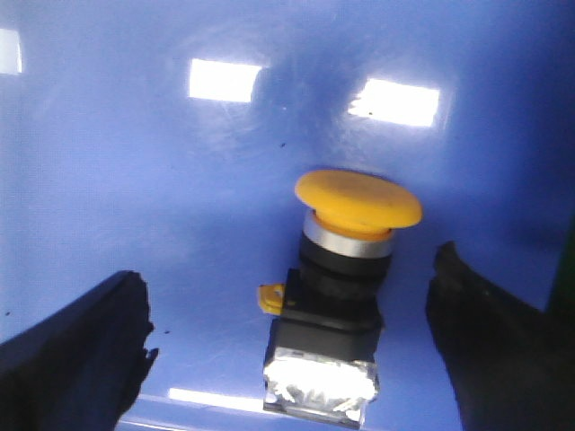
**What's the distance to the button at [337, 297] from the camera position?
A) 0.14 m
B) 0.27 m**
A)

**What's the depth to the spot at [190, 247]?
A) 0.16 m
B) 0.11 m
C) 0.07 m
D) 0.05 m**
A)

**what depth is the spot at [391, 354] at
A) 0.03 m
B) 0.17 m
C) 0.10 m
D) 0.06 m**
B)

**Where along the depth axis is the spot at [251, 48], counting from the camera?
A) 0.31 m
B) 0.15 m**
B)

